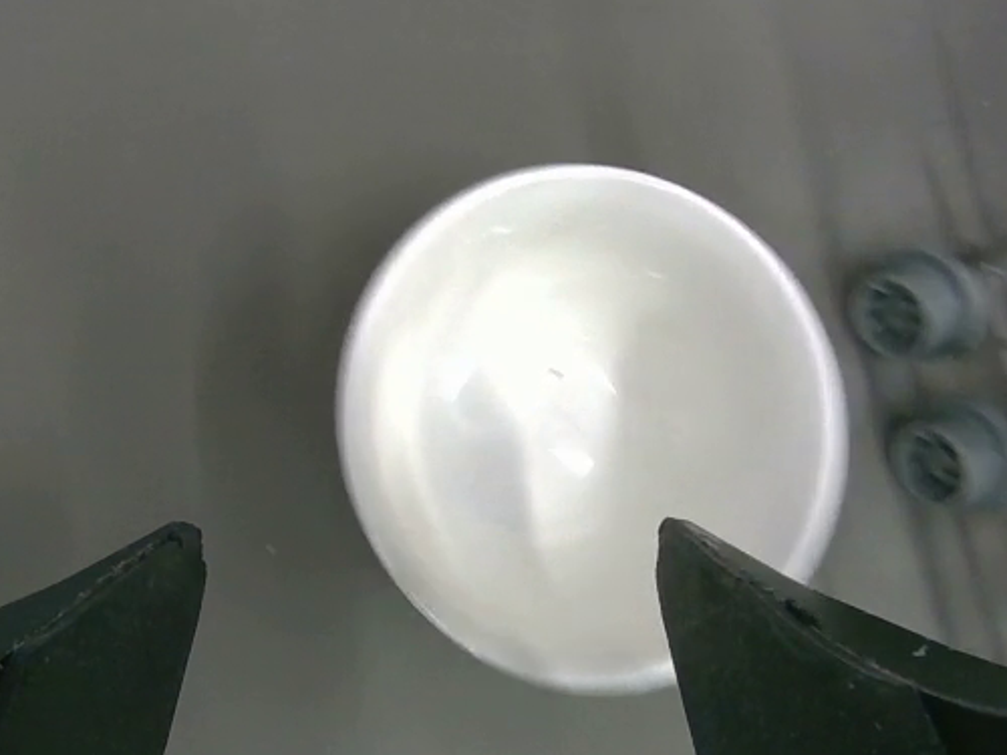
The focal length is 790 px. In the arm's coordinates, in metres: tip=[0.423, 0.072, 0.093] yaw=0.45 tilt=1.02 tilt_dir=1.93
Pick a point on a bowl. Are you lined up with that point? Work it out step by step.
Bowl: pixel (583, 359)
Spot straight below the gripper: (408, 543)
Error right in the picture ~ 0.049 m
Error up in the picture ~ 0.049 m
Picture right, in the arm's axes = (cos(yaw), sin(yaw)) = (cos(0.45), sin(0.45)) = (0.900, 0.435)
Picture up, in the arm's axes = (-sin(yaw), cos(yaw)) = (-0.435, 0.900)
Move = error right * picture right + error up * picture up = 0.049 * (0.900, 0.435) + 0.049 * (-0.435, 0.900) = (0.023, 0.065) m
Target = tip + move = (0.423, 0.072) + (0.023, 0.065) = (0.446, 0.137) m
Length of the move = sqrt(0.023**2 + 0.065**2) = 0.069 m
Lined up (within 0.02 m)? 0.069 >= 0.02, so no
